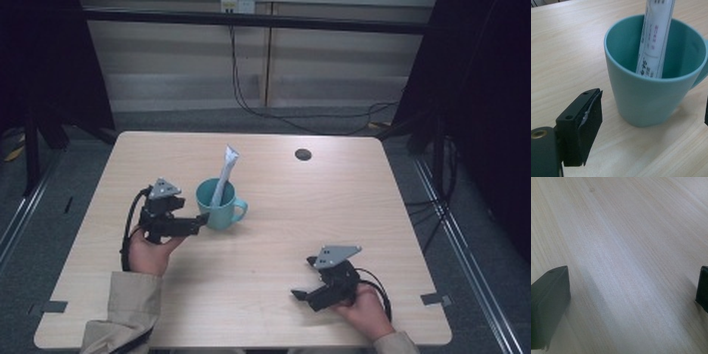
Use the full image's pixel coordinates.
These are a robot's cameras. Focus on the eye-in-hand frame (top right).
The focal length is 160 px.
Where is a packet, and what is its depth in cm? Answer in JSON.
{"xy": [656, 37], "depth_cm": 13.3}
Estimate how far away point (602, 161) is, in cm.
16.6
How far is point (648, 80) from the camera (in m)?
0.110
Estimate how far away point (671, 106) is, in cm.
15.3
